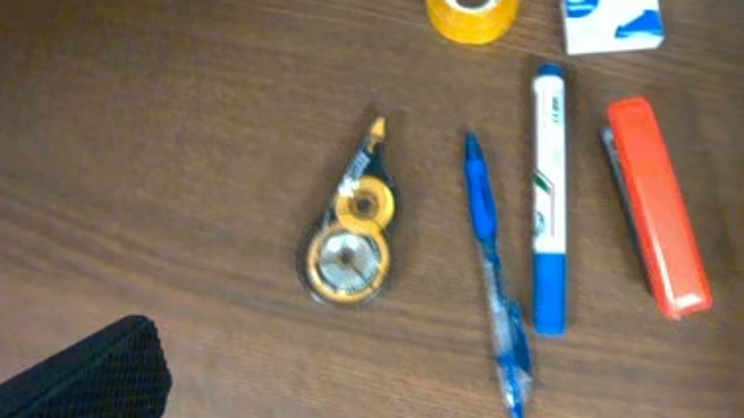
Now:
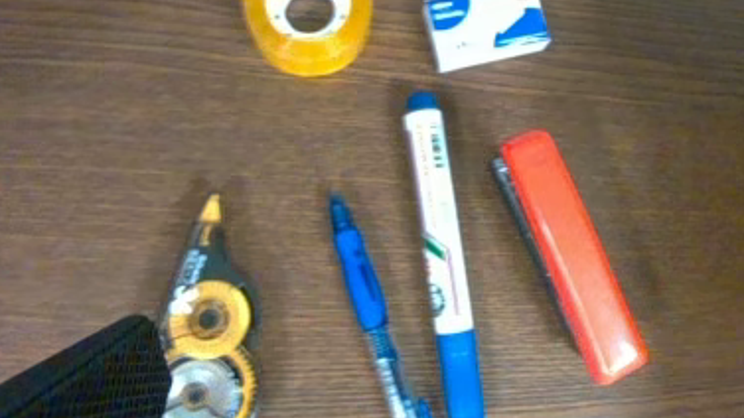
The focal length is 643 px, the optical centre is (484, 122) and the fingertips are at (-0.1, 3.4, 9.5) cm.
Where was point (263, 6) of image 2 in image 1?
out of view
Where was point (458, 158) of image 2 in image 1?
[573, 123]
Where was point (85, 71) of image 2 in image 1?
[305, 20]
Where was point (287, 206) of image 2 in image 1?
[433, 137]
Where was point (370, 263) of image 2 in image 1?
[490, 190]
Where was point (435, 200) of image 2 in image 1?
[548, 147]
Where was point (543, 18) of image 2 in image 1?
[659, 20]
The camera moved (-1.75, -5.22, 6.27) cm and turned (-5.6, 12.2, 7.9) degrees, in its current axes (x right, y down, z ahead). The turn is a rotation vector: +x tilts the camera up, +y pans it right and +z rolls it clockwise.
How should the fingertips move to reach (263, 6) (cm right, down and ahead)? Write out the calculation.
In image 1: out of view, so can't triangulate
Depth by eye ≈ 27.2 cm
Right of the camera = (x - centre x) × depth / focal length = (263 - 484) × 27.2 / 643 = -9.3 cm
Down from the camera = (y - centre y) × depth / focal length = (6 - 122) × 27.2 / 643 = -4.9 cm
From the fingertips = (right, down, depth) - fingertips = (-9.3, -4.9, 27.2) - (-0.1, 3.4, 9.5) = (-9.2, -8.3, 17.7) cm
Between the fingers? no
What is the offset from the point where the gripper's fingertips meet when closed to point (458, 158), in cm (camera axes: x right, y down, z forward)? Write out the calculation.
In image 1: (573, 123)
Lens distortion: small
With the camera's turn undone = (573, 123) rotated by (5.6, -12.2, -7.9) degrees = (431, 57)
Disparity in y = 57 - 158 = -101 px
Pixels from centre = 57 - 122 = -65 px
Depth = (focal length × move down - pixels from centre × move ahead) / disparity = (643 × (-5.22) - (-65) × 6.27) / (-101) = (-3356.46 - (-407.55)) / (-101) = -2948.91 / (-101) = 29.2 cm
Right of the camera = (x - centre x) × depth / focal length = (458 - 484) × 29.2 / 643 = -1.2 cm
Down from the camera = (y - centre y) × depth / focal length = (158 - 122) × 29.2 / 643 = 1.6 cm
From the fingertips = (right, down, depth) - fingertips = (-1.2, 1.6, 29.2) - (-0.1, 3.4, 9.5) = (-1.1, -1.8, 19.7) cm
Between the fingers? no
